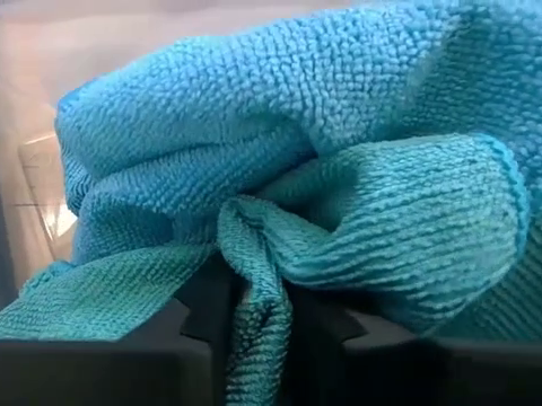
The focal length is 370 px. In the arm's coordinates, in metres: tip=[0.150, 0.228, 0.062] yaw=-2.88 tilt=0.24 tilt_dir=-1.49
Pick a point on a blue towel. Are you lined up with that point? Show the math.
Blue towel: at (340, 144)
Where the gripper would land: (255, 269)
Offset right in the image ≈ 0.015 m
Offset up in the image ≈ 0.035 m
Image right, in the arm's axes = (cos(yaw), sin(yaw)) = (cos(-2.88), sin(-2.88)) = (-0.966, -0.259)
Image up, in the arm's axes = (-sin(yaw), cos(yaw)) = (0.259, -0.966)
Move = offset right * image right + offset up * image up = 0.015 * (-0.966, -0.259) + 0.035 * (0.259, -0.966) = (-0.005, -0.038) m
Target = tip + move = (0.150, 0.228) + (-0.005, -0.038) = (0.145, 0.190) m
Length of the move = sqrt((-0.005)^2 + (-0.038)^2) = 0.038 m
Lined up (within 0.02 m)? 0.038 >= 0.02, so no
